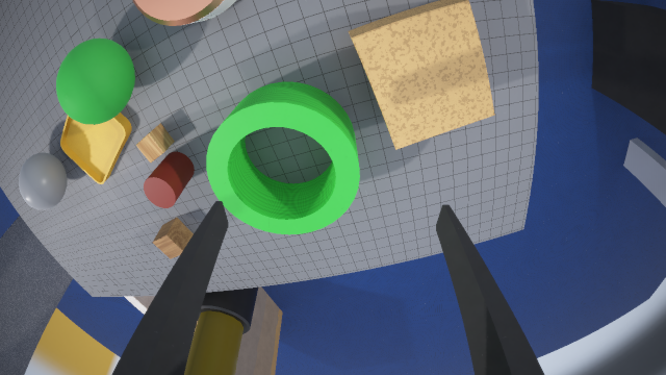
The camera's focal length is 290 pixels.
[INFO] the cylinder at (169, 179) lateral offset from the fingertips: left by 13.3 centimetres
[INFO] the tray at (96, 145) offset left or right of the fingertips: left by 24.4 centimetres
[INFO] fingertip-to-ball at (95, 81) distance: 18.0 centimetres
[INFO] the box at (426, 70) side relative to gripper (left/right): right
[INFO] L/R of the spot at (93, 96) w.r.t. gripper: left
